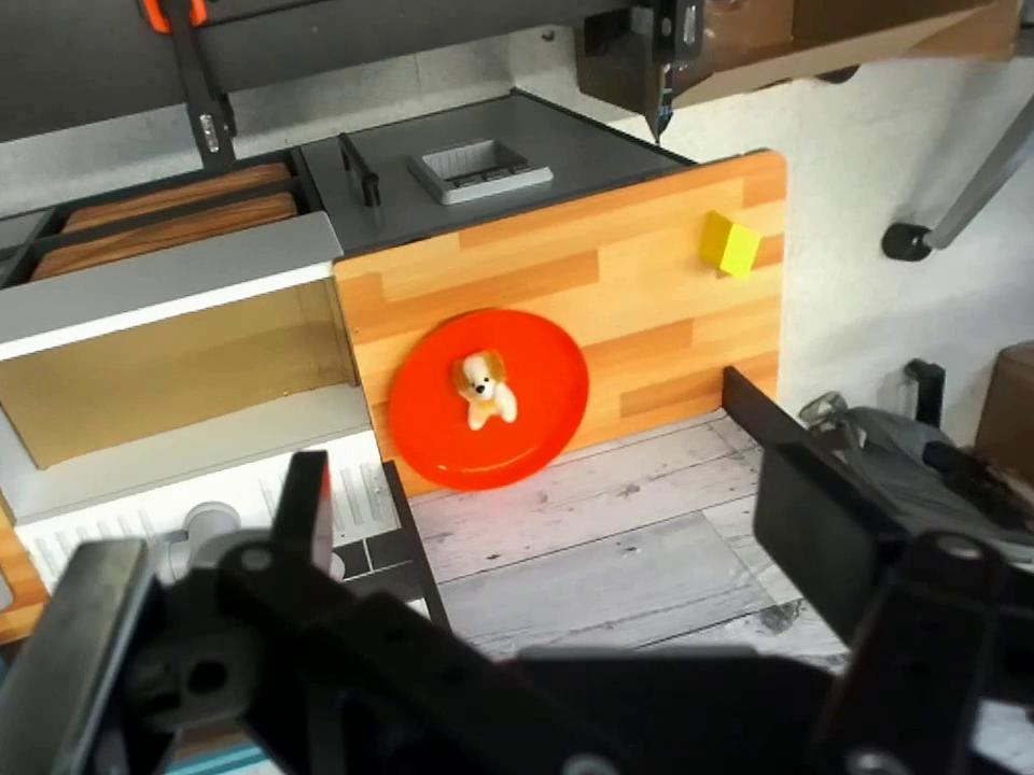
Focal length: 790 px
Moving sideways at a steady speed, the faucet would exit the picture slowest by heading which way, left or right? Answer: Right
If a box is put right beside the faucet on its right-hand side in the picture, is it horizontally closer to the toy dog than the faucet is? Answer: Yes
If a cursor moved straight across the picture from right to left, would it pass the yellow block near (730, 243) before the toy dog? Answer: Yes
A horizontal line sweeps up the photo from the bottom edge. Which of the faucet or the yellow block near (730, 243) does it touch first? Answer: The faucet
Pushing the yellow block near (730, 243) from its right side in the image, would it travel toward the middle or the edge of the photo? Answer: The middle
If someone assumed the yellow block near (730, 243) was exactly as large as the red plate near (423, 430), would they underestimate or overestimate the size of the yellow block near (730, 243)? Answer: Overestimate
